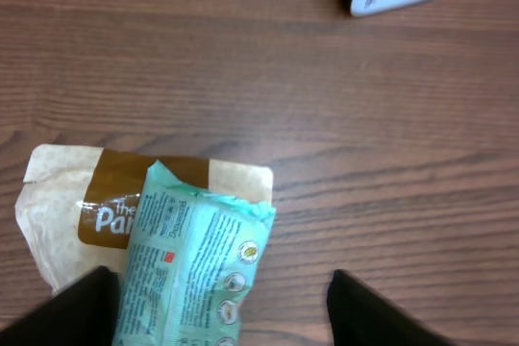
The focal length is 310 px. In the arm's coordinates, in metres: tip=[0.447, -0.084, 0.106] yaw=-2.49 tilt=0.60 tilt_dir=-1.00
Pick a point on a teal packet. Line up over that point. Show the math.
Teal packet: pixel (201, 234)
Where the gripper would land: (211, 258)
Gap right in the image ~ -0.006 m
Gap up in the image ~ 0.012 m
Image right, in the arm's axes = (cos(yaw), sin(yaw)) = (cos(-2.49), sin(-2.49)) = (-0.795, -0.606)
Image up, in the arm's axes = (-sin(yaw), cos(yaw)) = (0.606, -0.795)
Move = gap right * image right + gap up * image up = -0.006 * (-0.795, -0.606) + 0.012 * (0.606, -0.795) = (0.012, -0.006) m
Goal = tip + move = (0.447, -0.084) + (0.012, -0.006) = (0.459, -0.090) m
Length of the move = sqrt(0.012**2 + (-0.006)**2) = 0.013 m
Lined up already (within 0.02 m)? 0.013 < 0.02, so yes
